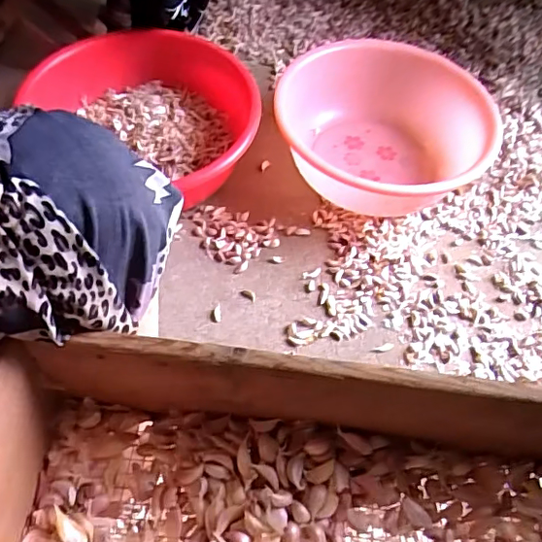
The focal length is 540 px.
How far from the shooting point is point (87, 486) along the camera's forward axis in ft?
1.197

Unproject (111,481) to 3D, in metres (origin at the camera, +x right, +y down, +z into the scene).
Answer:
(-0.109, 0.143, 0.368)

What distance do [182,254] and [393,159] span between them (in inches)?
16.38

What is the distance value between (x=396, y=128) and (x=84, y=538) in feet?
2.772

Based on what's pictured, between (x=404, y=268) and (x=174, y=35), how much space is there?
1.858ft

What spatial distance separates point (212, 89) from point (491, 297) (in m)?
0.629

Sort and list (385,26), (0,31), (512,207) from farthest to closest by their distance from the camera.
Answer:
(385,26)
(0,31)
(512,207)

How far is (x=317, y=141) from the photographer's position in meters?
0.986

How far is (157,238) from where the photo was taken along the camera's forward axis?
1.118 feet

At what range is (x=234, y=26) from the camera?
1.145 meters

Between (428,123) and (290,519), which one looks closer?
(290,519)

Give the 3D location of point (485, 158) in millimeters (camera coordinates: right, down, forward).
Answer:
(324, -170, 821)

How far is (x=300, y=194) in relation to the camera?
36.48 inches

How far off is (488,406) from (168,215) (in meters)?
0.230

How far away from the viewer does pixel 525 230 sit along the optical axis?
91.4 cm

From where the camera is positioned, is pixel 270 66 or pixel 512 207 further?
pixel 270 66

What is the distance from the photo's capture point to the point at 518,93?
3.529 feet

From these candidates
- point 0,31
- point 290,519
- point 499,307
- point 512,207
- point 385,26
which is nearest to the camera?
point 290,519

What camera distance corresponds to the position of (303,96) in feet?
3.152

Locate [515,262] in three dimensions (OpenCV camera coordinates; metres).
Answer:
(0.395, -0.013, 0.876)

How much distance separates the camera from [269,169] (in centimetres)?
95.5

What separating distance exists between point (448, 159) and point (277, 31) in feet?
1.580

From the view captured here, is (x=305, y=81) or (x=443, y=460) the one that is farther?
(x=305, y=81)
